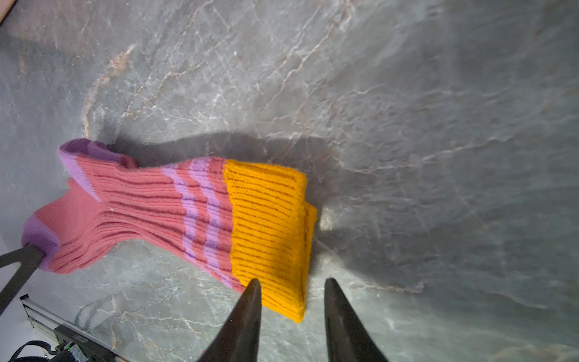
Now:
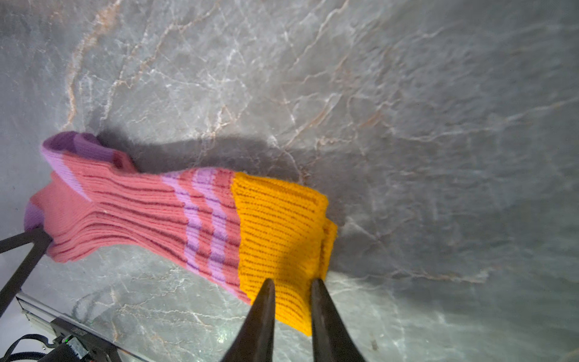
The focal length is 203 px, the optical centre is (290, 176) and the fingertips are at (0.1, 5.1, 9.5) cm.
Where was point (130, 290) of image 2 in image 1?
[129, 298]
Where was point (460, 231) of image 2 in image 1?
[399, 248]
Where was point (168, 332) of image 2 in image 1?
[163, 339]
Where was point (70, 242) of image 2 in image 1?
[83, 246]
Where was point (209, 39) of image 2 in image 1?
[199, 85]
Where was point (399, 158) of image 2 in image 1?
[347, 186]
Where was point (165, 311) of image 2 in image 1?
[160, 318]
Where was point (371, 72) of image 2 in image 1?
[322, 117]
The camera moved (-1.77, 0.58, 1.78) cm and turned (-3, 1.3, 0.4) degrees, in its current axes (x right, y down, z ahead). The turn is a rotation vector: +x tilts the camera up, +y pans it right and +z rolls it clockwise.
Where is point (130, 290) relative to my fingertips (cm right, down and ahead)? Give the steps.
In image 1: (129, 298)
Lens distortion: small
With the camera's turn undone = (129, 298) rotated by (3, -1.3, -0.4) degrees = (127, 287)
Shift in x = 127 - 130 = -3 px, too small to triangulate
Estimated depth ~ 20.7 cm
Right of the camera ~ -16.4 cm
Down from the camera ~ 10.9 cm
From the fingertips = (right, down, depth) - fingertips = (-16.4, 10.9, 20.7) - (0.1, 5.1, 9.5) = (-16.5, 5.8, 11.2) cm
Between the fingers? no
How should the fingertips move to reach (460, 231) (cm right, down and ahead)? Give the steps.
In image 1: (399, 248)
Lens distortion: small
With the camera's turn undone = (399, 248) rotated by (3, -1.3, -0.4) degrees = (392, 235)
Shift in x = 392 - 460 = -68 px
Pixels from centre = 392 - 290 = 102 px
Depth = (focal length * move right - pixels from centre * move ahead) / shift = (203 * (-1.77) - 102 * 1.78) / (-68) = (-359.31 - 181.56) / (-68) = -540.87 / (-68) = 8.0 cm
Right of the camera = (x - centre x) * depth / focal length = (460 - 290) * 8.0 / 203 = 6.7 cm
Down from the camera = (y - centre y) * depth / focal length = (231 - 176) * 8.0 / 203 = 2.2 cm
From the fingertips = (right, down, depth) - fingertips = (6.7, 2.2, 8.0) - (0.1, 5.1, 9.5) = (6.6, -2.9, -1.5) cm
Between the fingers? no
